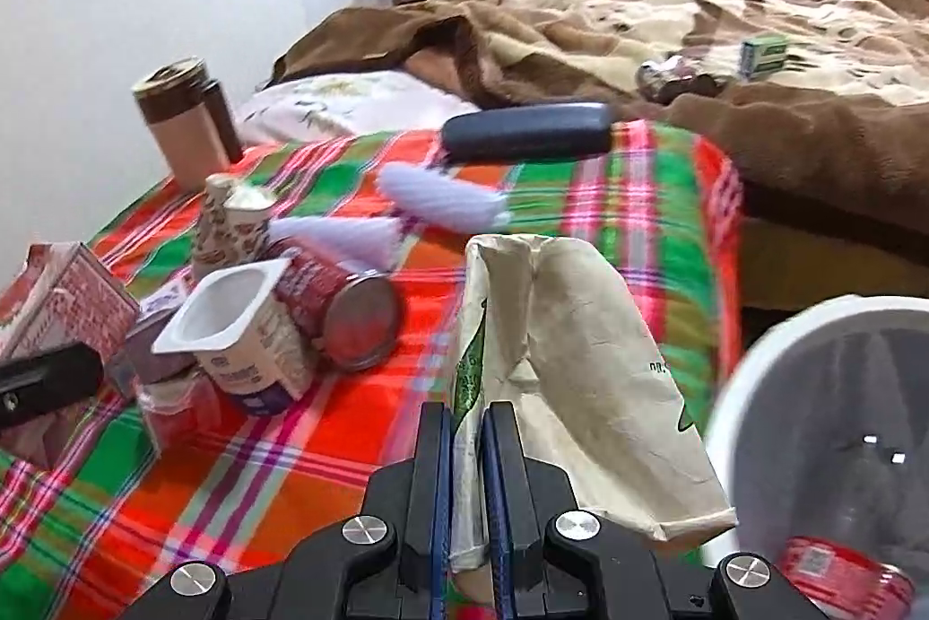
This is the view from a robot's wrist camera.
How wide must the gripper open to fit around the red can at (347, 310)? 44 millimetres
checking depth order, the paper bag at (551, 338) or the red can at (347, 310) nearer the camera? The paper bag
